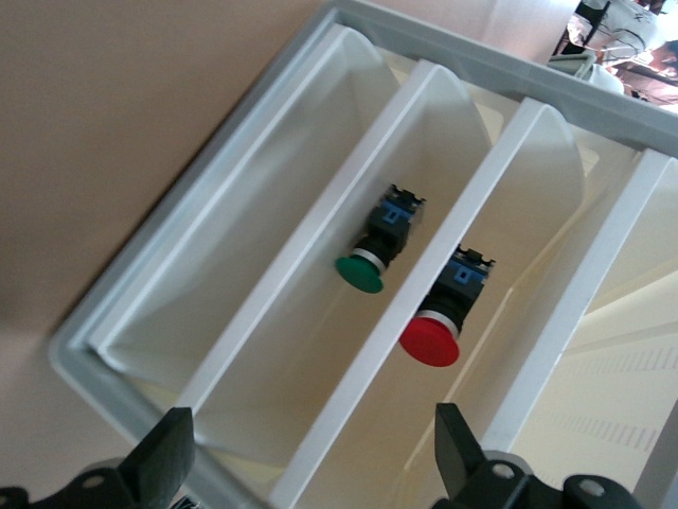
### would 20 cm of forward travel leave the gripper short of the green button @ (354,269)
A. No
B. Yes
A.

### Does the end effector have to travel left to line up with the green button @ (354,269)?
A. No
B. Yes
A.

